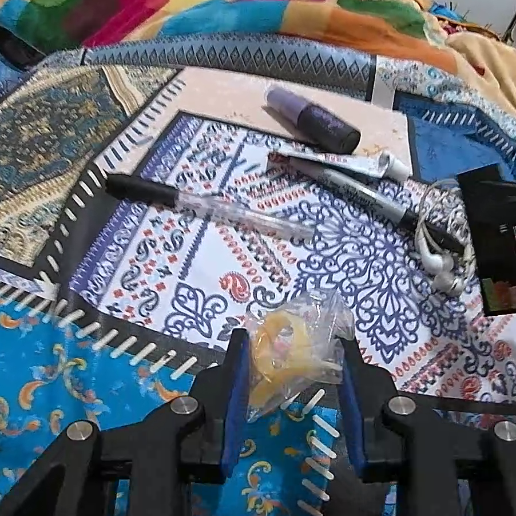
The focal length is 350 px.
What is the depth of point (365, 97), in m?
0.365
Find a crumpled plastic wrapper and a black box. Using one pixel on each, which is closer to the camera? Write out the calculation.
Crumpled plastic wrapper: pixel (293, 350), depth ≈ 11.4 cm
Black box: pixel (493, 248), depth ≈ 15.7 cm
Comparison: 11.4 < 15.7
Closer to the camera: crumpled plastic wrapper
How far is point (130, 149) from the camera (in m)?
0.208
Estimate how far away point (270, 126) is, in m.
0.250
